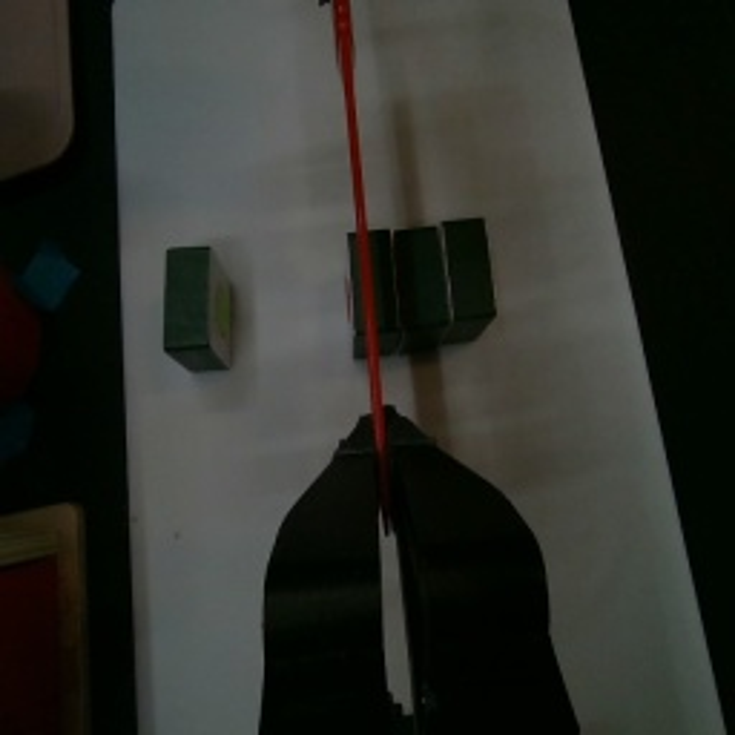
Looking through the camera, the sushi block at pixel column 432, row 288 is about 19.6 centimetres away.
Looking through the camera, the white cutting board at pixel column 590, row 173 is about 24.2 centimetres away.
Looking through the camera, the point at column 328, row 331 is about 22.8 centimetres away.
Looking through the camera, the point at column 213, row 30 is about 25.6 centimetres away.
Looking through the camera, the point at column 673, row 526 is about 21.2 centimetres away.
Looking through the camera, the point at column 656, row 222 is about 24.2 centimetres away.
